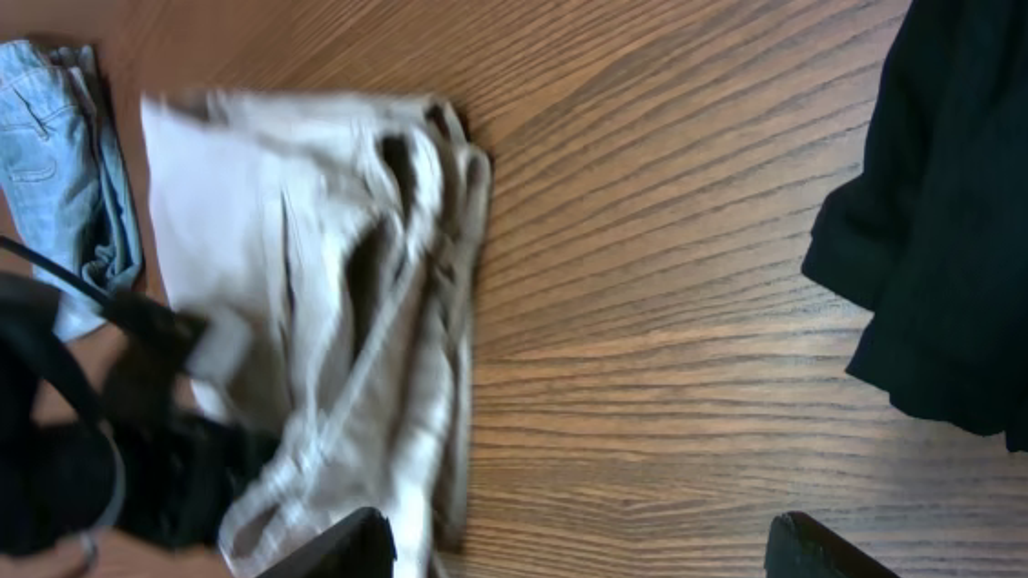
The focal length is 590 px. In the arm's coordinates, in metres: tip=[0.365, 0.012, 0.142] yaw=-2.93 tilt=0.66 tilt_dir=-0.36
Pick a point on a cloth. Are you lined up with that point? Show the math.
Cloth: at (321, 190)
Going straight down, the gripper lands at: (802, 390)
Error right in the image ≈ -0.242 m
Error up in the image ≈ 0.086 m
Image right, in the arm's axes = (cos(yaw), sin(yaw)) = (cos(-2.93), sin(-2.93)) = (-0.978, -0.210)
Image up, in the arm's axes = (-sin(yaw), cos(yaw)) = (0.210, -0.978)
Move = error right × image right + error up × image up = -0.242 × (-0.978, -0.210) + 0.086 × (0.210, -0.978) = (0.255, -0.033) m
Target = tip + move = (0.365, 0.012) + (0.255, -0.033) = (0.620, -0.021) m
Length of the move = √(0.255² + (-0.033)²) = 0.257 m
Lined up (within 0.02 m)? 0.257 ≥ 0.02, so no
